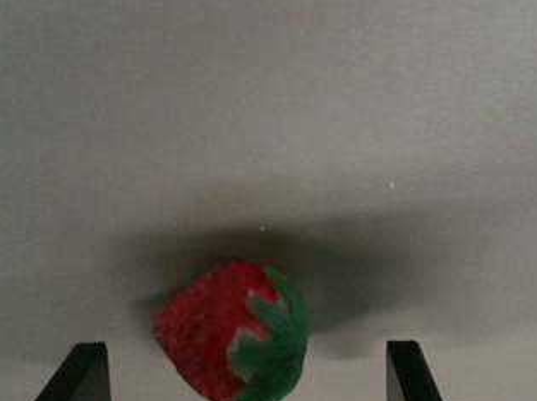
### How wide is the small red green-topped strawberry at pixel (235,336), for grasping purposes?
3.1 cm

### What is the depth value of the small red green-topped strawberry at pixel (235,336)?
14.2 cm

